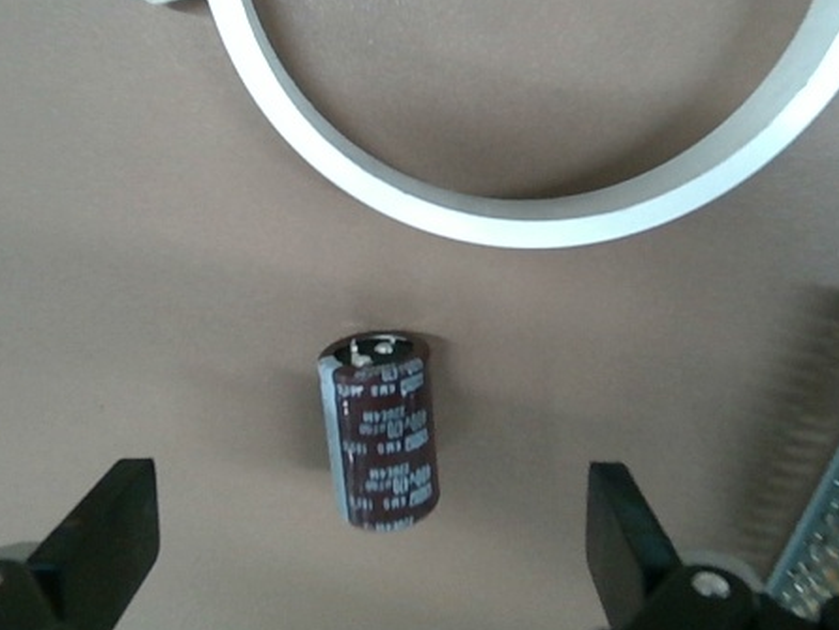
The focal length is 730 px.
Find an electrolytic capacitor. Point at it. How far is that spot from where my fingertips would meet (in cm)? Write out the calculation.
Where the fingertips would meet: at (372, 501), depth ≈ 16.4 cm
Electrolytic capacitor: at (380, 431), depth ≈ 18.8 cm
Ahead = object depth - fingertip depth = 18.8 - 16.4 = 2.4 cm
Right of the fingertips ≈ 0.1 cm
Down from the fingertips ≈ -0.9 cm
Distance = sqrt(ahead^2 + right^2 + down^2) = sqrt(2.4^2 + 0.1^2 + (-0.9)^2) = 2.6 cm
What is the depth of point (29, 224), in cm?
20.8
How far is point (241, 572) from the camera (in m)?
0.231
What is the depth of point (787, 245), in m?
0.197
